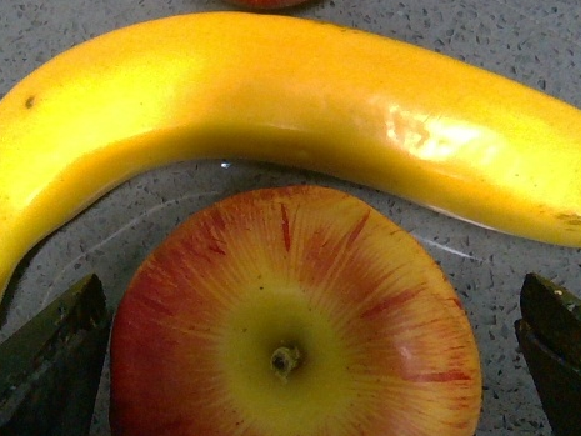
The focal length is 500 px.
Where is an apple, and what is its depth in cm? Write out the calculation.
Pixel: (290, 332)
Opposite edges: (113, 327), (470, 327)
Size in the image = 470 - 113 = 357 px
Real size ~ 6.1 cm
Distance = focal length * real size / size in the image = 500 * 6.1 / 357 = 8.5 cm
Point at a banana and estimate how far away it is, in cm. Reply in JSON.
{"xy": [365, 108], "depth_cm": 12.3}
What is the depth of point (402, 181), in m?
0.128
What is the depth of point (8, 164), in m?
0.132
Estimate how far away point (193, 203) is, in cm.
15.7
